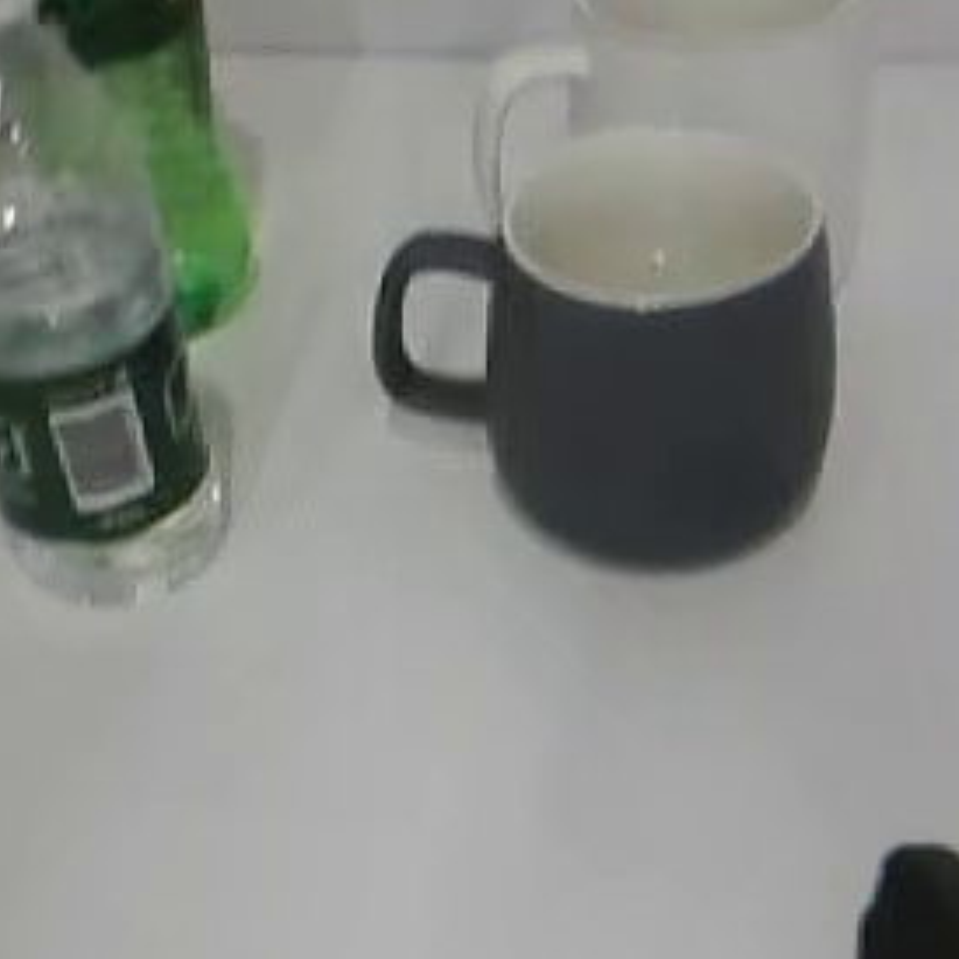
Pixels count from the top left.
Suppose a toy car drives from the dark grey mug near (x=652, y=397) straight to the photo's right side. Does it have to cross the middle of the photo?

No

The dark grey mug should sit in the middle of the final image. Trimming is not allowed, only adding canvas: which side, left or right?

Right

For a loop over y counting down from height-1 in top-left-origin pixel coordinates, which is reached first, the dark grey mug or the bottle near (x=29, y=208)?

The dark grey mug

